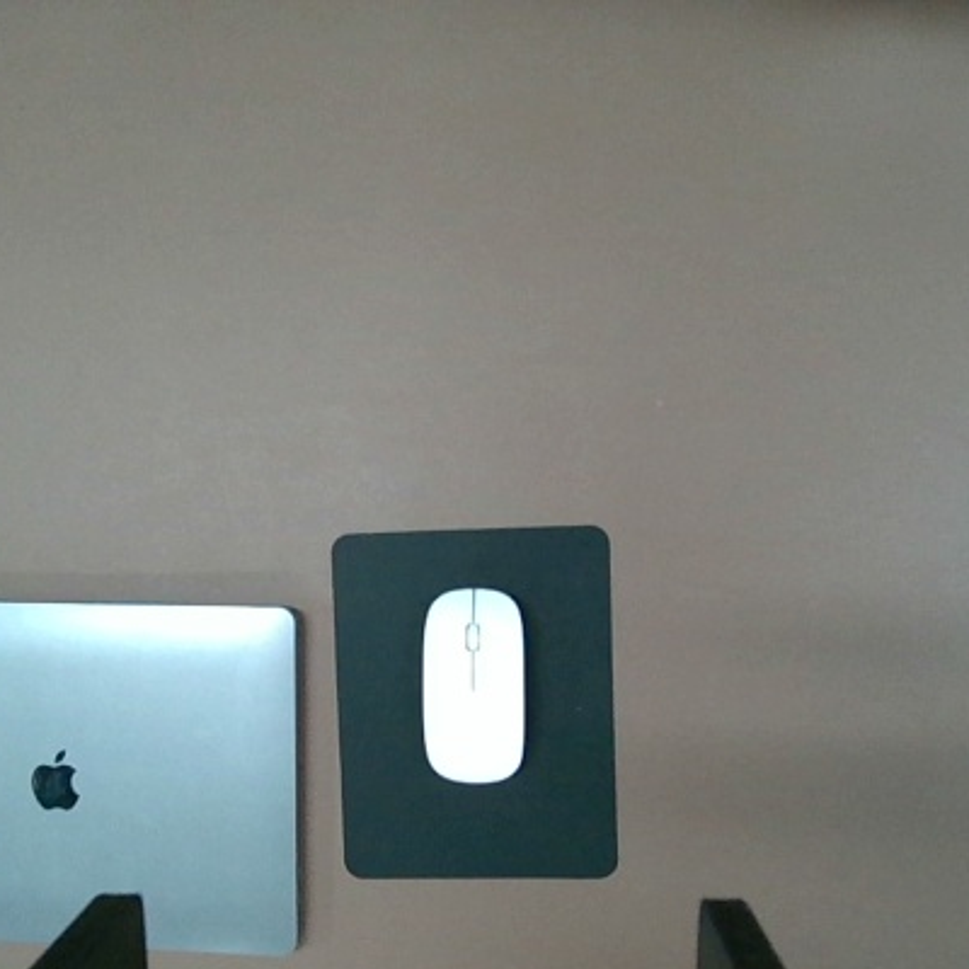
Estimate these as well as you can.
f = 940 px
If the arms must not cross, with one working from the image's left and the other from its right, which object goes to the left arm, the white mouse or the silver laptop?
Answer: The silver laptop.
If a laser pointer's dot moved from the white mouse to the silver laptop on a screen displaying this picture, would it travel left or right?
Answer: Left.
